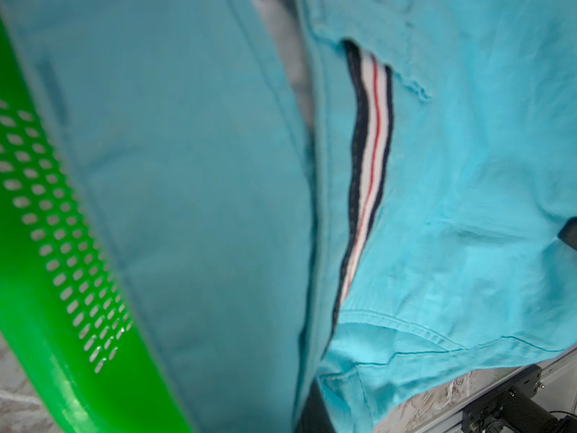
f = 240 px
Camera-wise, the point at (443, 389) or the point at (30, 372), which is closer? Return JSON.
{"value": "point at (30, 372)"}

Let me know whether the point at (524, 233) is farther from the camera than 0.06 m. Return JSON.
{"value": true}

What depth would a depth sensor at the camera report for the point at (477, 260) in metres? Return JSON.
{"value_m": 0.145}

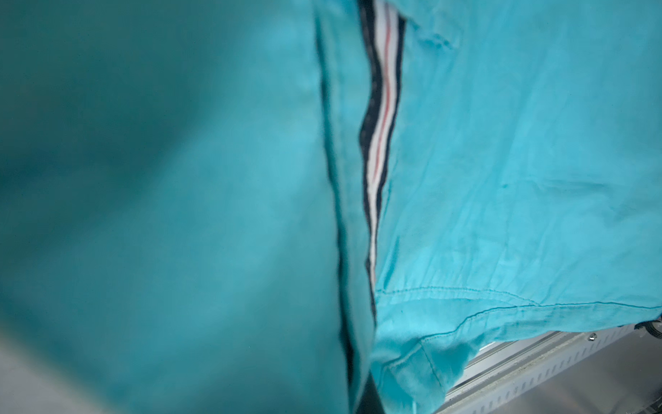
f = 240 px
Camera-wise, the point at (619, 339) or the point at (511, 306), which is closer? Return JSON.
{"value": "point at (511, 306)"}

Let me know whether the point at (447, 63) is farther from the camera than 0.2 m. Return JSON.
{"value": false}

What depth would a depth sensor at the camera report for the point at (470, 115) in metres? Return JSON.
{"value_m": 0.096}

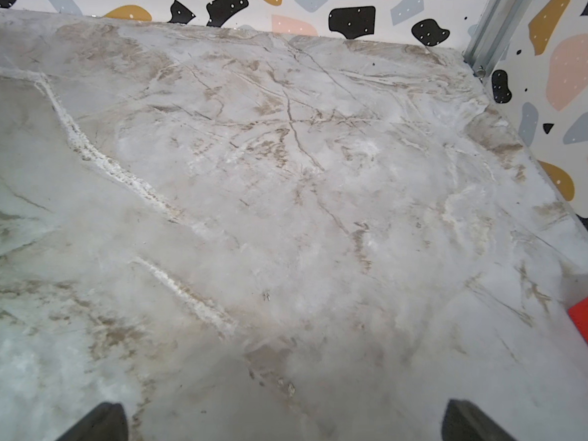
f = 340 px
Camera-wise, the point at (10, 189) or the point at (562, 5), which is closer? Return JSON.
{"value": "point at (10, 189)"}

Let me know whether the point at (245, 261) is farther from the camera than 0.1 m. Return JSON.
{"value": true}

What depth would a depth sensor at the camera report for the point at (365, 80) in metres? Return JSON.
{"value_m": 0.332}

